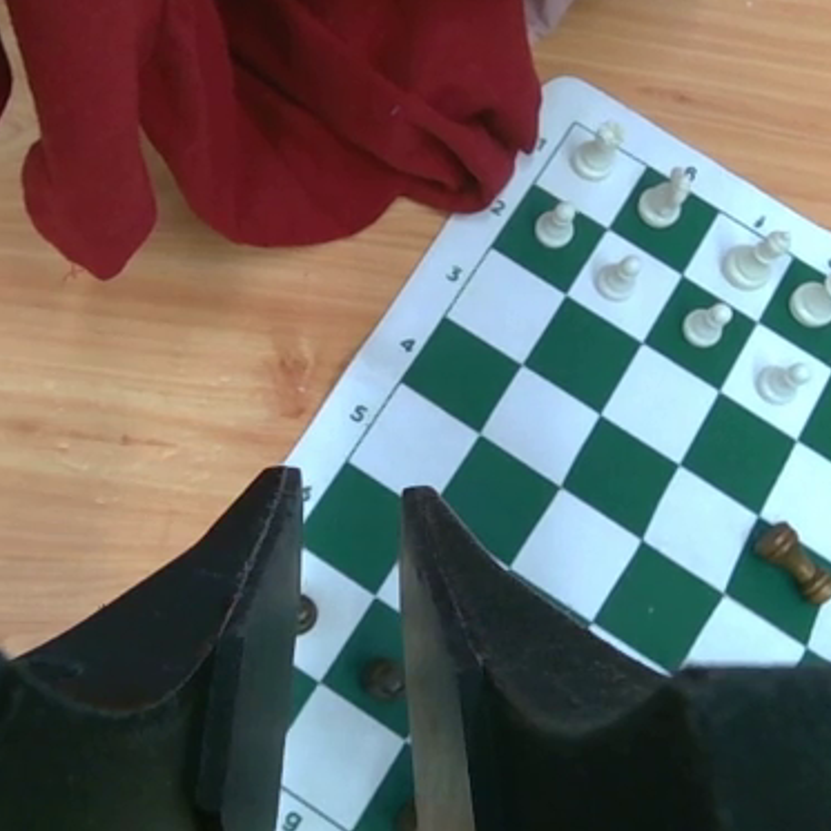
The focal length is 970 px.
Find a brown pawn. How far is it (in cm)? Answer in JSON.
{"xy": [776, 549], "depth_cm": 36.6}
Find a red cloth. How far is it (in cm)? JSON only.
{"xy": [266, 5], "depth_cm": 37.9}
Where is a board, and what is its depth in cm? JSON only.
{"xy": [526, 395], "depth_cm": 38.5}
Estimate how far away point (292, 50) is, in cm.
37.7
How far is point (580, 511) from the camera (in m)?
0.37
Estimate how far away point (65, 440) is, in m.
0.36
